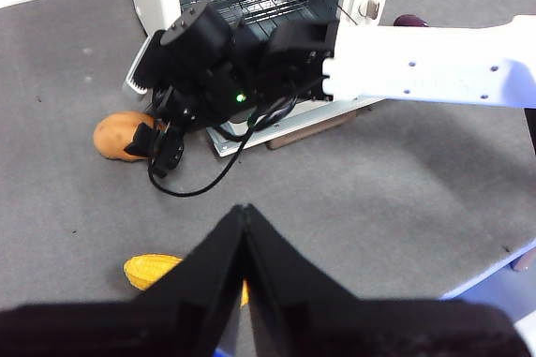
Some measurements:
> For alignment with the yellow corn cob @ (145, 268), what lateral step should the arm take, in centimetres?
10.1 centimetres to the left
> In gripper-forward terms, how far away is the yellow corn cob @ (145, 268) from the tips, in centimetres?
25.8 centimetres
